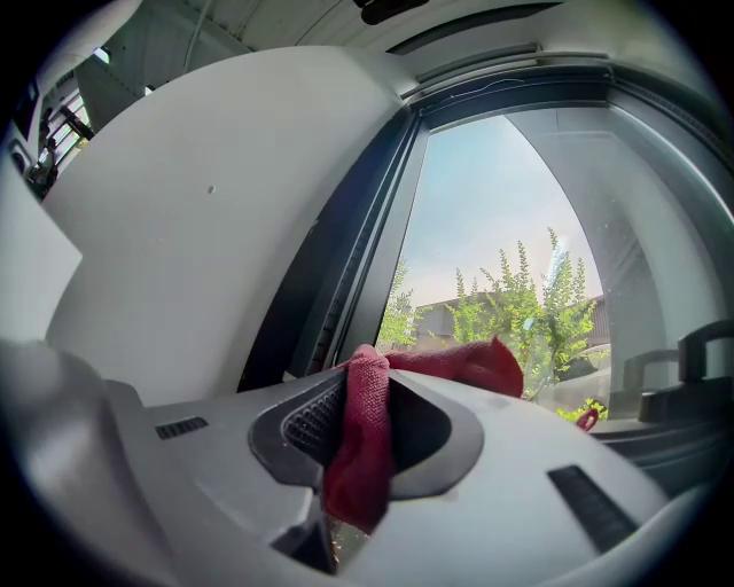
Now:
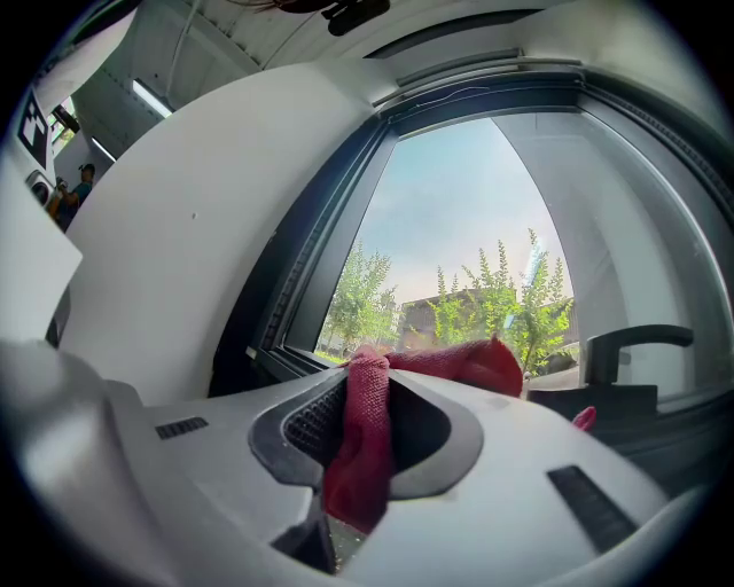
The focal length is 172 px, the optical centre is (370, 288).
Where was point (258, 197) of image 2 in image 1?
[299, 177]
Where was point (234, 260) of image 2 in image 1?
[270, 251]
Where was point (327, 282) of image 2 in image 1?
[381, 281]
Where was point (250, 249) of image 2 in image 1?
[290, 238]
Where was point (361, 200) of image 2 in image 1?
[406, 191]
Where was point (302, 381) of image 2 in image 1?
on the gripper
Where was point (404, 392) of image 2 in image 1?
on the gripper
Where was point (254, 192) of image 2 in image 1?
[294, 169]
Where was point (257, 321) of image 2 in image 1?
[299, 330]
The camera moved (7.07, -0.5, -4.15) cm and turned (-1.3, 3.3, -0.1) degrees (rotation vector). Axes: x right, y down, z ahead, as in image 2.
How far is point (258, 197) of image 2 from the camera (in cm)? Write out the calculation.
Same point in image 1: (299, 177)
Lens distortion: too large to triangulate
Depth by eye ~ 21.3 cm
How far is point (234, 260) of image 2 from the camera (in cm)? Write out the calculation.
Same point in image 1: (270, 251)
Lens distortion: too large to triangulate
Depth by eye ~ 19.4 cm
